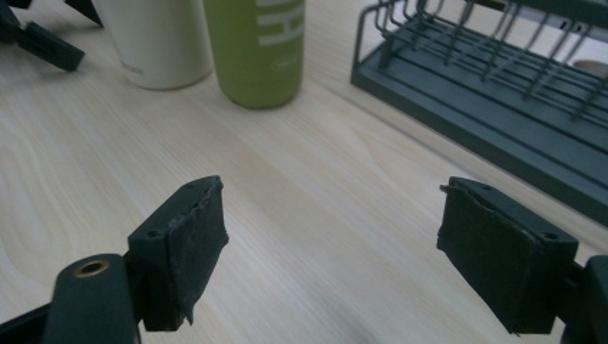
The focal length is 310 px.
Q1. How much distance lies between the point at x=374, y=287 and the point at x=534, y=109, point to point?
(A) 12.9 inches
(B) 6.8 inches
(C) 1.9 inches
(D) 3.6 inches
A1. (B) 6.8 inches

Q2. please estimate depth for the point at x=373, y=134
(A) 5.6 inches
(B) 9.3 inches
A2. (B) 9.3 inches

Q3. Work out how far the point at x=204, y=238 is from the camera's viewpoint.
(A) 11.4 inches
(B) 3.3 inches
(C) 7.5 inches
(D) 5.0 inches
A3. (B) 3.3 inches

Q4. Is the separation between the point at x=267, y=16 and the camera under 4.7 inches?
(A) Yes
(B) No
A4. (B) No

Q5. How far away does the point at x=374, y=287 sit from the point where this was shot?
(A) 3.6 inches
(B) 6.2 inches
A5. (B) 6.2 inches

Q6. Say how far the point at x=519, y=125 is from the point at x=267, y=16.
(A) 3.7 inches
(B) 7.3 inches
A6. (B) 7.3 inches

Q7. How far is the point at x=373, y=134 to the point at x=204, y=238?
(A) 4.7 inches
(B) 3.1 inches
(C) 2.1 inches
(D) 7.0 inches
A7. (D) 7.0 inches

Q8. Looking at this photo, what's the depth of the point at x=534, y=109?
(A) 8.6 inches
(B) 18.8 inches
A8. (A) 8.6 inches

